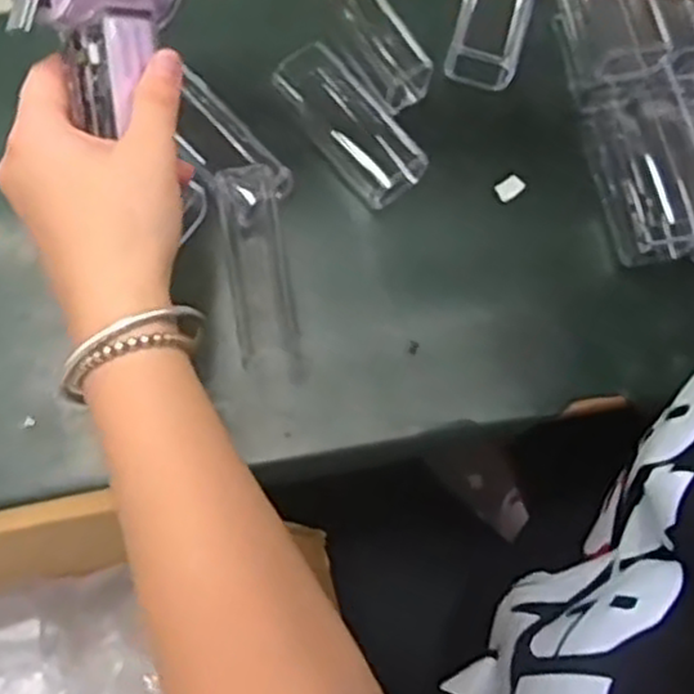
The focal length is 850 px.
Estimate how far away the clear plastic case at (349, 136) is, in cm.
49.6
